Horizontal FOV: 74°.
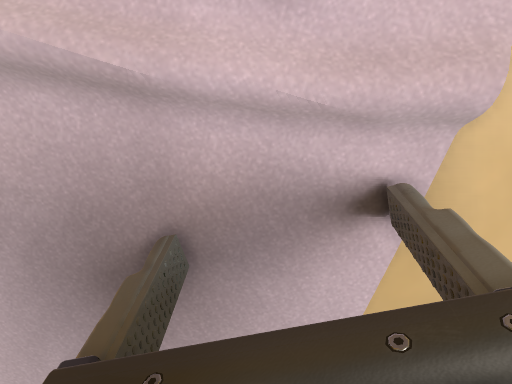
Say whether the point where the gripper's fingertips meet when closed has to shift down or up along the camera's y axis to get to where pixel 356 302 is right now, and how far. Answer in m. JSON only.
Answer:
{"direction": "down", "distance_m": 0.043}

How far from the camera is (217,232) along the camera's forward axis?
174mm

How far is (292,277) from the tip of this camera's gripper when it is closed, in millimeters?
36

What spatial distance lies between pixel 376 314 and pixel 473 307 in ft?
0.06

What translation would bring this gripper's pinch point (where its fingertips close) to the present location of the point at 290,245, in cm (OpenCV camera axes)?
(0.5, 1.0, 1.2)

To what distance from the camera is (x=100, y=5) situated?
13.3cm

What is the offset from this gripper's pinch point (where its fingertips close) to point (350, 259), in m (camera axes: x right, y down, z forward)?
(0.037, 0.018, 0.014)

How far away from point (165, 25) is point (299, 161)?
0.259ft

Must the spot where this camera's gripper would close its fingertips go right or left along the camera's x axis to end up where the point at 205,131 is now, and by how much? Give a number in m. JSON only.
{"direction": "left", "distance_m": 0.035}

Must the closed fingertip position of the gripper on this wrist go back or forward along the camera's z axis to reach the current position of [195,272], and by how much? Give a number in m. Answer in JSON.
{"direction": "forward", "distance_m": 0.021}

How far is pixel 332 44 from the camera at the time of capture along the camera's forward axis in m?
0.14

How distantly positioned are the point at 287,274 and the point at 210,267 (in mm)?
41

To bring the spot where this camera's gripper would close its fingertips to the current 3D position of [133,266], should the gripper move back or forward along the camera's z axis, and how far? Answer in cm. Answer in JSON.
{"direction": "forward", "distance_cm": 2.1}

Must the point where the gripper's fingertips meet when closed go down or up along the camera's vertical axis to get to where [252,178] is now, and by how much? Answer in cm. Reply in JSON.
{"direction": "up", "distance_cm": 2.4}

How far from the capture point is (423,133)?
14.9 centimetres

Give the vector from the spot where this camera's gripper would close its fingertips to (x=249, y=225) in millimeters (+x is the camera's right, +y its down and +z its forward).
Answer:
(-16, -1, 8)

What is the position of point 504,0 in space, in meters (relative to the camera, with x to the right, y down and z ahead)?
(0.094, -0.072, 0.129)

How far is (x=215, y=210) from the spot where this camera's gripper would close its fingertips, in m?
0.03

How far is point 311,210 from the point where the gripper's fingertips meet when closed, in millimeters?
18

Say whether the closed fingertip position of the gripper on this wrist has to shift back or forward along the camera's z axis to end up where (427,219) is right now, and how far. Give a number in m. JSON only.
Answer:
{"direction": "back", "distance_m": 0.044}
